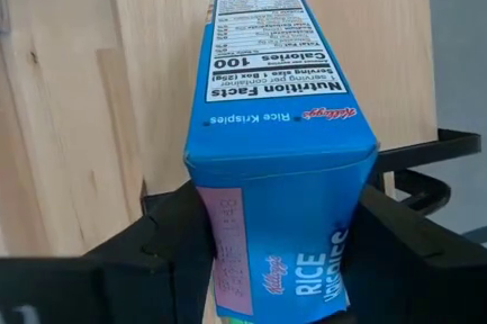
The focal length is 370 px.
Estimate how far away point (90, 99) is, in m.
0.32
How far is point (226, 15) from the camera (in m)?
0.13
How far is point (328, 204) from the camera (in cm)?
7.5
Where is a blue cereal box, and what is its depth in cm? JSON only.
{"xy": [279, 160], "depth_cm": 6.9}
